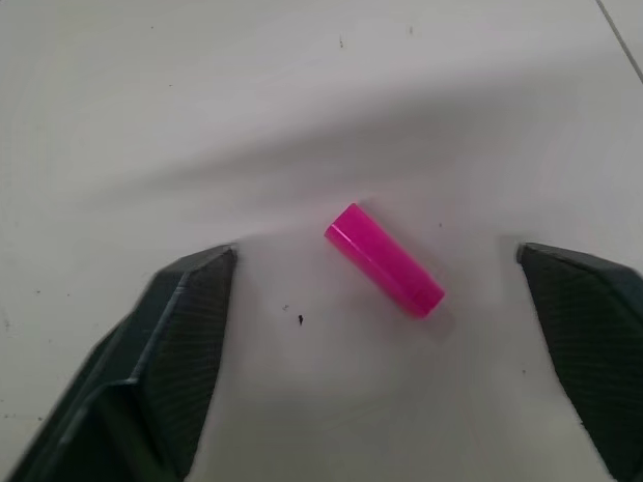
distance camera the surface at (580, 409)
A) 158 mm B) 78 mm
B)
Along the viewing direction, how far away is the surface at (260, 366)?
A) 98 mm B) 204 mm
A)
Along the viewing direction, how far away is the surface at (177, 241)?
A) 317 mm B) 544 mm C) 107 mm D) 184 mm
C)
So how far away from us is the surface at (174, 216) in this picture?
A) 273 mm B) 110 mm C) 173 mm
B)
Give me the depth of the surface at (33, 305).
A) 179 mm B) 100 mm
B)
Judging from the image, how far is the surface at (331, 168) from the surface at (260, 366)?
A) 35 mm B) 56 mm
B)
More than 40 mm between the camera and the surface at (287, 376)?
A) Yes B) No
A)
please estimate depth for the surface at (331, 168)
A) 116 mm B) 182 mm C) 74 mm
A)
